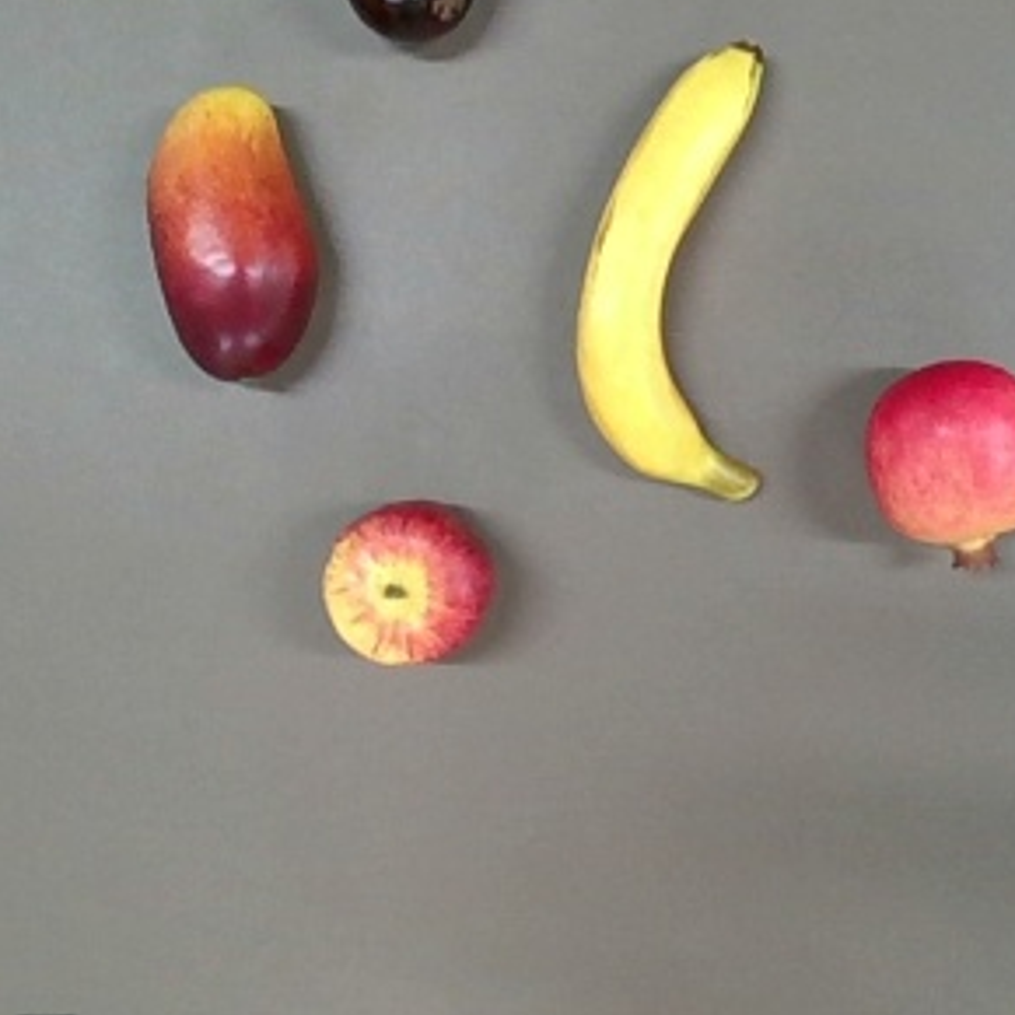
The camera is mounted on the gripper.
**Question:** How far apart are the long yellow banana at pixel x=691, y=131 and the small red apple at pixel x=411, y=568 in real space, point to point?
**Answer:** I get 0.215 meters.

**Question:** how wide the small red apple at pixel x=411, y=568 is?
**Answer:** 0.070 meters wide.

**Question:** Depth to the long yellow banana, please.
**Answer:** I'd estimate 0.562 meters.

